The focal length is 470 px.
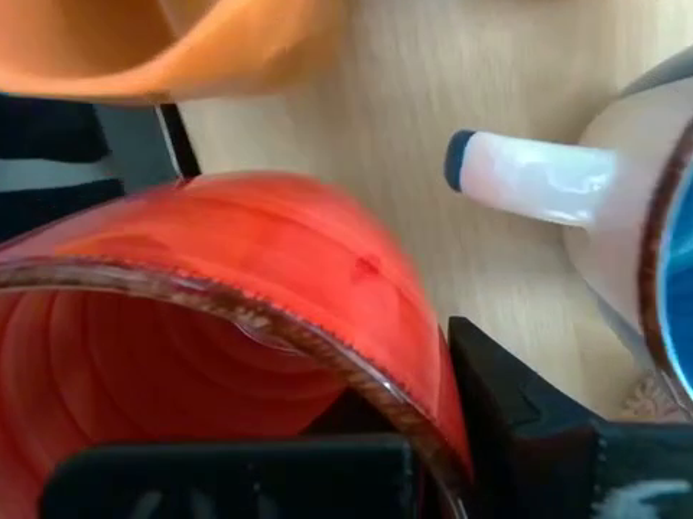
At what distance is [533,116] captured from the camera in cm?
16.2

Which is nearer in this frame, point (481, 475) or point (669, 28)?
point (481, 475)

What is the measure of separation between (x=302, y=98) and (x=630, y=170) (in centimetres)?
12.5

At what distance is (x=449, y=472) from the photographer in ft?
0.20

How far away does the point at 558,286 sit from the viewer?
6.92 inches

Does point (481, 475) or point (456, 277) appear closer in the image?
point (481, 475)

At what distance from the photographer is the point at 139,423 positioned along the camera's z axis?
0.398 feet

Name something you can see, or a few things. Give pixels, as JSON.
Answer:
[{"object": "red mug", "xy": [205, 317]}]

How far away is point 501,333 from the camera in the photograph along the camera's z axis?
0.18m

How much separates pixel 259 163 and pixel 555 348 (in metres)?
0.14

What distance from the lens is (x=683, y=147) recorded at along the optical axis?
2.59 inches

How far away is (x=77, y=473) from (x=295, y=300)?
0.100ft

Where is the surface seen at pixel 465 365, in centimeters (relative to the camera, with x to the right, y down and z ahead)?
(2.1, 1.8, 7.9)

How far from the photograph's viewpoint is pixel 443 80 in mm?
165

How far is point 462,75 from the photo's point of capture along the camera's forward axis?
16.3cm

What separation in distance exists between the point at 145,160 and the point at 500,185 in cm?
14.3

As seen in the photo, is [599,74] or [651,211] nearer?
[651,211]

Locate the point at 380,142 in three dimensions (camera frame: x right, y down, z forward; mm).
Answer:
(13, -44, 175)
